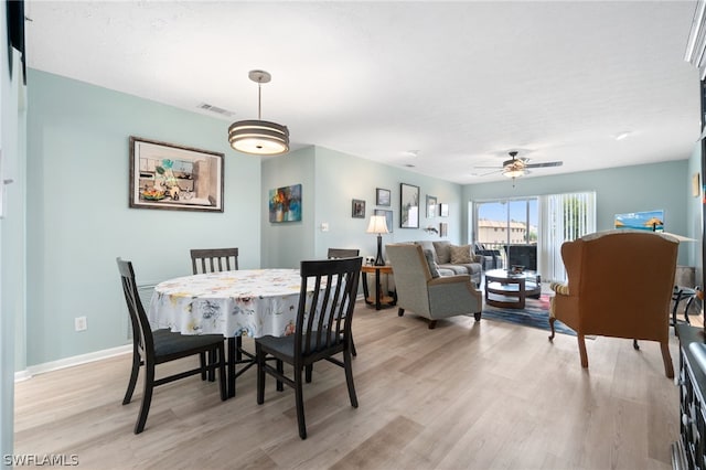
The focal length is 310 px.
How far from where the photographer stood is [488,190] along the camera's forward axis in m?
7.54

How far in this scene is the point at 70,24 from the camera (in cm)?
192

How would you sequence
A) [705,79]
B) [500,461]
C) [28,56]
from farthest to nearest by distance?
[28,56], [500,461], [705,79]

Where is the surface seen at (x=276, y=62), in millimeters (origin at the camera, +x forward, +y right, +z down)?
(2312, -576, -1297)

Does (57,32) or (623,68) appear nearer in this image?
(57,32)

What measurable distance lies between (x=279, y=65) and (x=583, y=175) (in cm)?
648

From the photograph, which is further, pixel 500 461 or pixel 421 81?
pixel 421 81

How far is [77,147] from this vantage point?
260 cm

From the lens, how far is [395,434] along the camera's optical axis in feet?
5.59

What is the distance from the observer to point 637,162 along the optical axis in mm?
5430

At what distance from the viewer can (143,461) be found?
1.49 meters

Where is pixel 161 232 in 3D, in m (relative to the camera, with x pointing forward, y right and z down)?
(3.05, -1.90, -0.03)

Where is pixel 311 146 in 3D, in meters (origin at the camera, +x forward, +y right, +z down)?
(4.49, -0.60, -1.30)

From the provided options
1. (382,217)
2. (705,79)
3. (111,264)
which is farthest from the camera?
(382,217)

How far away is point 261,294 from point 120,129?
2281 mm

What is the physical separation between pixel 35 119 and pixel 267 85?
1809mm

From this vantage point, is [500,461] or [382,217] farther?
[382,217]

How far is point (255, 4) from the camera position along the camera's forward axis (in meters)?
1.75

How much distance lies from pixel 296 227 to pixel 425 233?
122 inches

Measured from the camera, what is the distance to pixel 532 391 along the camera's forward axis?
7.06ft

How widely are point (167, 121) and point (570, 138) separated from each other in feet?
16.0

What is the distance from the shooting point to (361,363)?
2.61 meters

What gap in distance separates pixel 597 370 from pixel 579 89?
94.2 inches
